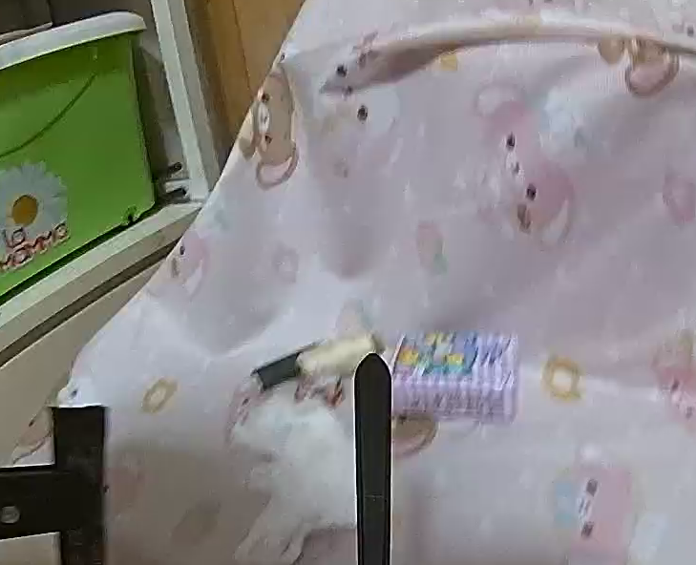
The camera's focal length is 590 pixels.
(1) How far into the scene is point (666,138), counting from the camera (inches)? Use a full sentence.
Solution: The depth of point (666,138) is 10.2 inches.
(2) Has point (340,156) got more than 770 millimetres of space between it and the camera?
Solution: no
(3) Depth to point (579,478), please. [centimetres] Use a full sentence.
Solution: Point (579,478) lies at roughly 26.1 centimetres from the camera.
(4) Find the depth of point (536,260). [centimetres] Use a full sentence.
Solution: From the lens, point (536,260) is about 31.6 centimetres away.
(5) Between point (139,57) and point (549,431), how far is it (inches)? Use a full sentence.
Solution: Going straight from point (549,431) to point (139,57) covers 28.8 inches.
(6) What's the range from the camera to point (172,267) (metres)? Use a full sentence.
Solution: Along the camera's viewing axis, point (172,267) is 0.414 metres out.
